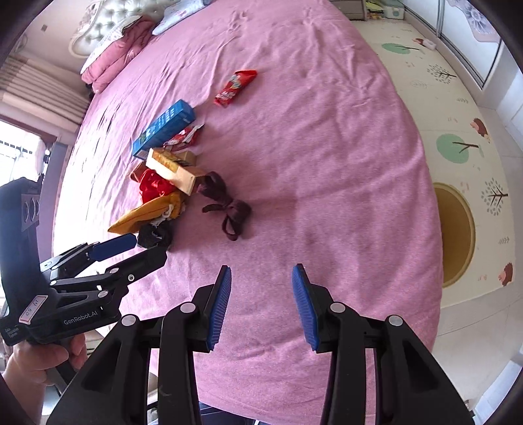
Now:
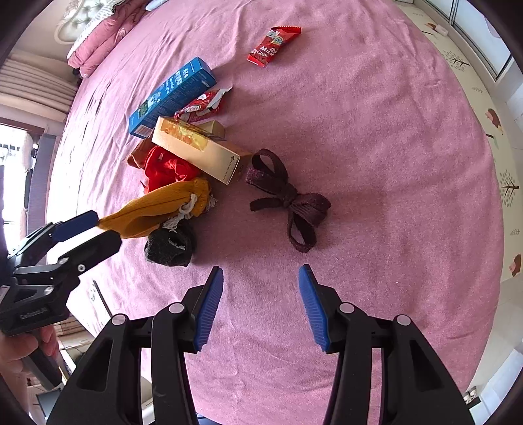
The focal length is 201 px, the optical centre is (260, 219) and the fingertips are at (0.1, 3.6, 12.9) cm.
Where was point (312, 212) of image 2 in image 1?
[235, 213]
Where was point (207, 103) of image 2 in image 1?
[183, 138]
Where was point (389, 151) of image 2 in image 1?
[303, 166]
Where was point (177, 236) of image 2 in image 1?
[158, 230]
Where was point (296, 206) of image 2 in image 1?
[228, 209]
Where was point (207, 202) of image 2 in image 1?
[180, 208]
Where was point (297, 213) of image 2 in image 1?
[228, 214]
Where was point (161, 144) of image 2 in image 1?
[152, 168]
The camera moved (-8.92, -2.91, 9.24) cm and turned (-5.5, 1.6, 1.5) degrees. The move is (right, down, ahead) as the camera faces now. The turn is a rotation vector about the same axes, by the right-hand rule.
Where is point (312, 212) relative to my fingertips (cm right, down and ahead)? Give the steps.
Same point in image 1: (235, 213)
Lens distortion: small
With the camera's turn undone = (235, 213) rotated by (5.5, -1.6, -1.5) degrees = (229, 194)
Parallax in x = 229 − 312 = -83 px
Pixels from centre = 229 − 260 = -31 px
Depth = (focal length × move right − pixels from centre × move ahead) / parallax = (201 × (-8.92) − (-31) × 9.24) / (-83) = (-1792.92 − (-286.44)) / (-83) = -1506.48 / (-83) = 18.2 cm
Right of the camera ≈ 4.9 cm
Down from the camera ≈ -0.6 cm
From the fingertips = (right, down, depth) − fingertips = (4.9, -0.6, 18.2) − (0.1, 3.6, 12.9) = (4.8, -4.2, 5.3) cm
Between the fingers? no
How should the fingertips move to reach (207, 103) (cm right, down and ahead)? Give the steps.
Same point in image 1: (183, 138)
Lens distortion: too large to triangulate
Depth ≈ 22.7 cm
Right of the camera ≈ -7.0 cm
Down from the camera ≈ -15.4 cm
From the fingertips = (right, down, depth) − fingertips = (-7.0, -15.4, 22.7) − (0.1, 3.6, 12.9) = (-7.1, -19.0, 9.8) cm
Between the fingers? no
